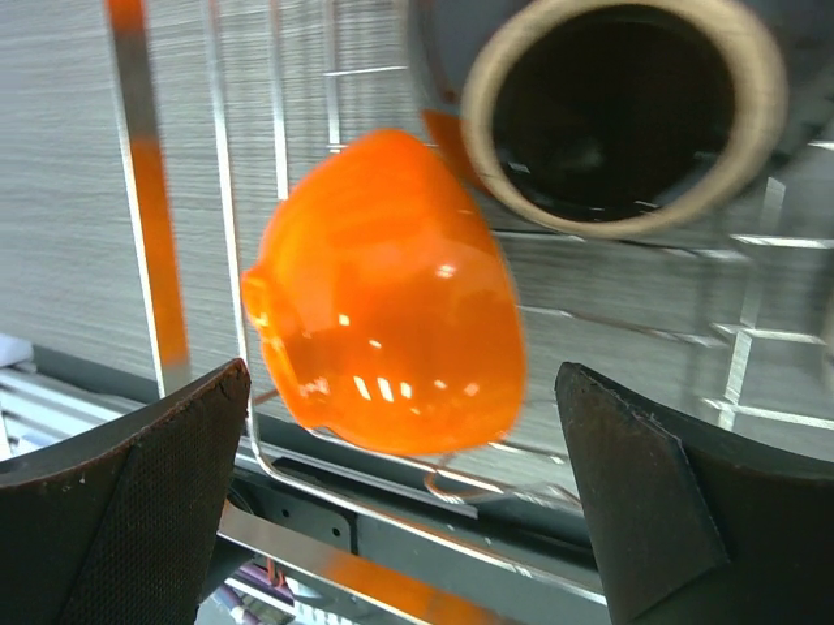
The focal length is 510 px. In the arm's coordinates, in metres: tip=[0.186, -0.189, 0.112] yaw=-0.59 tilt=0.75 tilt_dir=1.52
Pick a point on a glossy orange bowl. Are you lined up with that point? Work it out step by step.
Glossy orange bowl: at (381, 296)
Going straight down, the gripper lands at: (406, 377)
Offset right in the picture: about -0.002 m
Offset up in the picture: about 0.026 m
Picture right, in the arm's axes = (cos(yaw), sin(yaw)) = (cos(-0.59), sin(-0.59)) = (0.831, -0.556)
Picture up, in the arm's axes = (-sin(yaw), cos(yaw)) = (0.556, 0.831)
Move = offset right * picture right + offset up * picture up = -0.002 * (0.831, -0.556) + 0.026 * (0.556, 0.831) = (0.013, 0.023) m
Goal = tip + move = (0.186, -0.189) + (0.013, 0.023) = (0.199, -0.166) m
Length of the move = sqrt(0.013^2 + 0.023^2) = 0.026 m
Lined up (within 0.02 m)? 0.026 >= 0.02, so no
